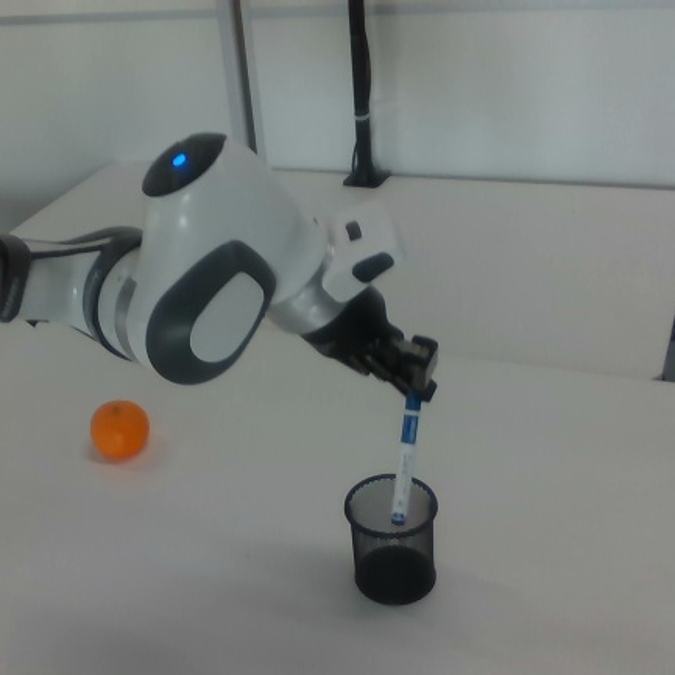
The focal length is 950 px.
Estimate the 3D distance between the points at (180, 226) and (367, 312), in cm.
19.6
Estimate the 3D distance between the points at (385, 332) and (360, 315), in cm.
3.5
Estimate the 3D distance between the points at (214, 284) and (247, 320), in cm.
4.0
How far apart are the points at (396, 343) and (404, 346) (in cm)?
0.7
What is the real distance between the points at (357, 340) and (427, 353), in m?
0.063
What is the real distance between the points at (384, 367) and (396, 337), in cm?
3.5
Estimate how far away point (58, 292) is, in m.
0.736
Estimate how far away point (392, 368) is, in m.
0.839
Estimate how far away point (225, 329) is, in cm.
67.8
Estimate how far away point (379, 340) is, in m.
0.800
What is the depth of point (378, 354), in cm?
82.5
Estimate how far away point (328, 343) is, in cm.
78.9
